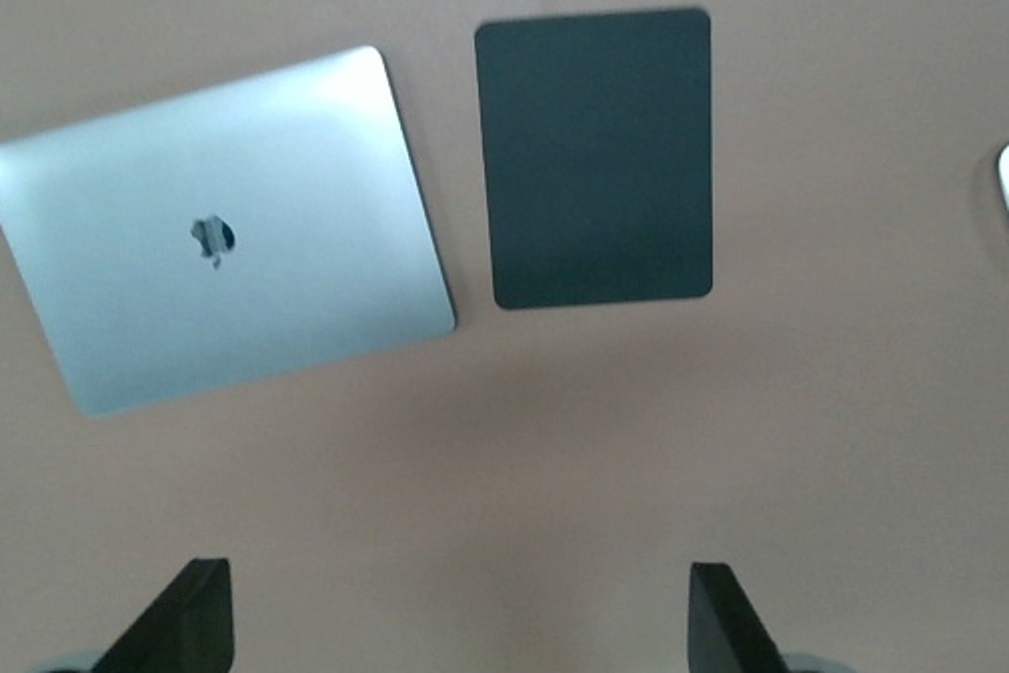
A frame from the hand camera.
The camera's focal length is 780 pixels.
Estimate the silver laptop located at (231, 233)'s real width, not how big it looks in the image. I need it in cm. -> Looks like 20.9 centimetres.
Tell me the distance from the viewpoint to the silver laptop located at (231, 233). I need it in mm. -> It's about 558 millimetres away.
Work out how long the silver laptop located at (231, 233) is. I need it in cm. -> 30.1 centimetres, roughly.
